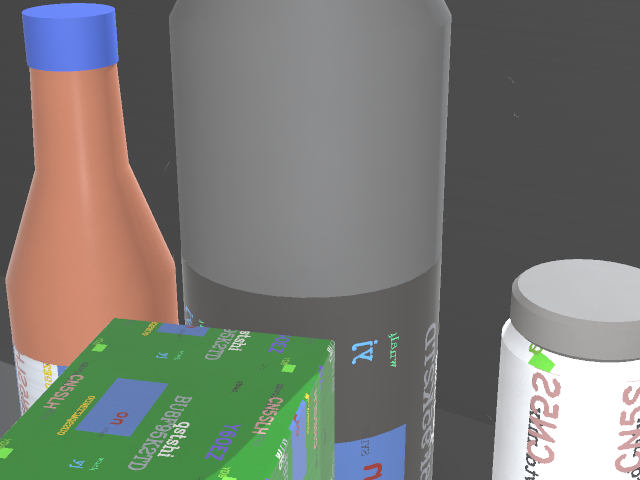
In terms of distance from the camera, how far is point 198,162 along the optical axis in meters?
0.32

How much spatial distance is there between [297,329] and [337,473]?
0.05 m

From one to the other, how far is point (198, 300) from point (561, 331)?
121mm

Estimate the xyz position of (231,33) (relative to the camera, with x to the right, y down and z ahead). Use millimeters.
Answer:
(-25, -58, 300)

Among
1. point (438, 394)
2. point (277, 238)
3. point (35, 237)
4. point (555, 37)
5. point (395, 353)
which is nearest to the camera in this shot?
point (277, 238)

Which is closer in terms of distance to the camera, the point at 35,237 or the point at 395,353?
the point at 395,353

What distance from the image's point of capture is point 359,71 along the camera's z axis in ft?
0.98

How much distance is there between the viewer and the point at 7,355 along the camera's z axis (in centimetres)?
62.1

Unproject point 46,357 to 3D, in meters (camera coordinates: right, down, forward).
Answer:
(-0.094, 0.040, 0.368)

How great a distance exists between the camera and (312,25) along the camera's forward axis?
0.29 m

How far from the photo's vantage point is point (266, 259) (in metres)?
0.32

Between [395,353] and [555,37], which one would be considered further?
[555,37]

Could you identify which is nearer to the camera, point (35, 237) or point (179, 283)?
point (35, 237)

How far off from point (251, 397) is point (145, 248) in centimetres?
12.4

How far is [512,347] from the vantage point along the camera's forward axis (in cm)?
37.6

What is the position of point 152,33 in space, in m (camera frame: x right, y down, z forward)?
(-0.140, -0.173, 0.894)

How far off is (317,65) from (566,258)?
49.2cm

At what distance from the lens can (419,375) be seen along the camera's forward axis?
0.35m

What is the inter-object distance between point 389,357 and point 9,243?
0.82 metres

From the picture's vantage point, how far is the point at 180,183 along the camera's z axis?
0.34m

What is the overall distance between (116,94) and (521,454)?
0.19m

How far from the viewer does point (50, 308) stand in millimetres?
360

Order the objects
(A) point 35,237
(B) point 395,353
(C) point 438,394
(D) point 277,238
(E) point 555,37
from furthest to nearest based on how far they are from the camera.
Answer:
(C) point 438,394 > (E) point 555,37 > (A) point 35,237 > (B) point 395,353 > (D) point 277,238
